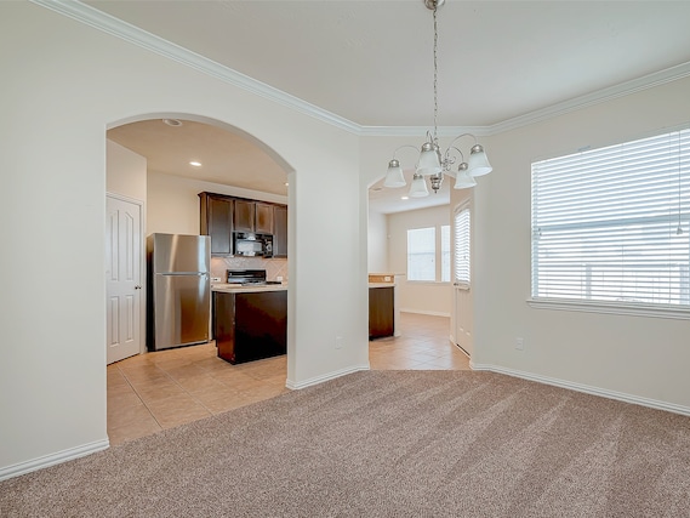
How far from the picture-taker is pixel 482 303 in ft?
12.7

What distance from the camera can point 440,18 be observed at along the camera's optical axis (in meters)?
2.17

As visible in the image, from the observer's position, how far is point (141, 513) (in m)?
1.67

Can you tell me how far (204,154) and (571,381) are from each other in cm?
506

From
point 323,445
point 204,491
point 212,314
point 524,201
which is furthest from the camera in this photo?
point 212,314

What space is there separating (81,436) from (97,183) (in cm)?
159

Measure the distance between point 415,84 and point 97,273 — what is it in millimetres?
2822

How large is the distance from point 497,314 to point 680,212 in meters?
1.79

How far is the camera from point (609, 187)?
3049mm

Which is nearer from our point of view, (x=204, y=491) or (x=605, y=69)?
(x=204, y=491)

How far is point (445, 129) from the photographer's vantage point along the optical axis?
3.84 m

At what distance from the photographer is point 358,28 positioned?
229 centimetres

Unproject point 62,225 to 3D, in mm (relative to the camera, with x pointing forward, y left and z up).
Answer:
(2140, 1706, 206)

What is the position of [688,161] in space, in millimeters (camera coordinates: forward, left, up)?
(2648, -2749, 776)

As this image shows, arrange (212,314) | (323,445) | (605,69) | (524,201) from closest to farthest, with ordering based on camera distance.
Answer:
1. (323,445)
2. (605,69)
3. (524,201)
4. (212,314)

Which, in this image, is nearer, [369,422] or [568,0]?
[568,0]

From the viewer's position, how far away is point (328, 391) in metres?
3.24

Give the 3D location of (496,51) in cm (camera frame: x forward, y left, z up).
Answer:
(249, -112, 153)

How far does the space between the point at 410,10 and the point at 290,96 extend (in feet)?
4.78

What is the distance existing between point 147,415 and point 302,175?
96.8 inches

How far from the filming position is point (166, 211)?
5660 millimetres

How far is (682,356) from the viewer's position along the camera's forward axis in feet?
8.71

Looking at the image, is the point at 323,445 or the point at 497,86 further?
the point at 497,86
